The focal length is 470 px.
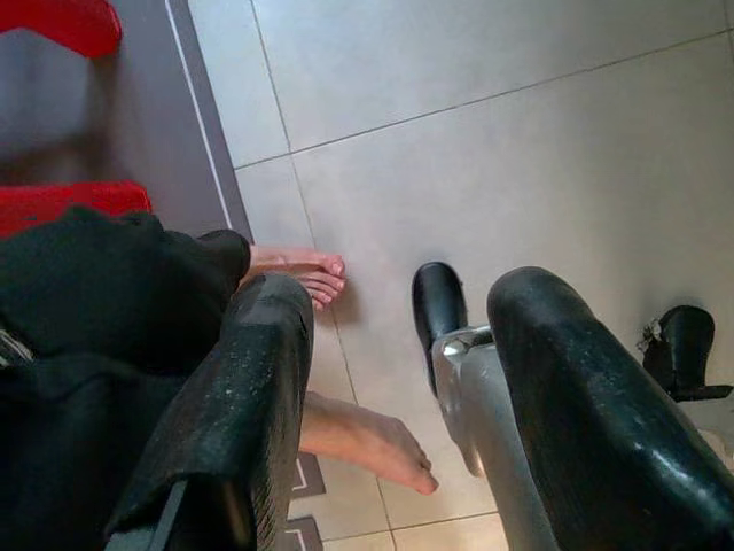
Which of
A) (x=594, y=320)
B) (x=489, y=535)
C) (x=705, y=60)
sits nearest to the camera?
(x=594, y=320)

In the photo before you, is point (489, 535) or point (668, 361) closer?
point (668, 361)

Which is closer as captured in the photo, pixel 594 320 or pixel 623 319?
pixel 594 320

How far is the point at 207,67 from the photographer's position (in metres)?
0.678

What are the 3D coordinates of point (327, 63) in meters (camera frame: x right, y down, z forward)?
(-0.065, -0.300, 0.660)

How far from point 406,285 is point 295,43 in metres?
0.379

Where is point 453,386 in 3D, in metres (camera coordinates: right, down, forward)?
(0.062, 0.085, 0.363)

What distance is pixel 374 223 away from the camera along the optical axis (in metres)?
0.677

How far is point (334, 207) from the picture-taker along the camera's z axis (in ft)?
2.231

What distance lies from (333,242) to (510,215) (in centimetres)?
25.5

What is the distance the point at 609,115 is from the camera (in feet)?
2.069

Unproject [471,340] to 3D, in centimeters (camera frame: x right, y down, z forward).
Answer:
(8.2, 5.3, 39.1)

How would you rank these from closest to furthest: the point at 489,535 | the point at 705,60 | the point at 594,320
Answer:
the point at 594,320
the point at 705,60
the point at 489,535

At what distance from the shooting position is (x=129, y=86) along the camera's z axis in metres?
0.687

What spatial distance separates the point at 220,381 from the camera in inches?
2.40

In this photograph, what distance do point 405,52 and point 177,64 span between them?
0.332m

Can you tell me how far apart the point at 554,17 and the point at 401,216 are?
13.07 inches

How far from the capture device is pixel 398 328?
69.4cm

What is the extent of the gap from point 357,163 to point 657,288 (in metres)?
0.454

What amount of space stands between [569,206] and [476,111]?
182 millimetres

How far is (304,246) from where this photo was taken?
2.262ft

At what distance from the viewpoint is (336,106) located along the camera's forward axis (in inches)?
26.17
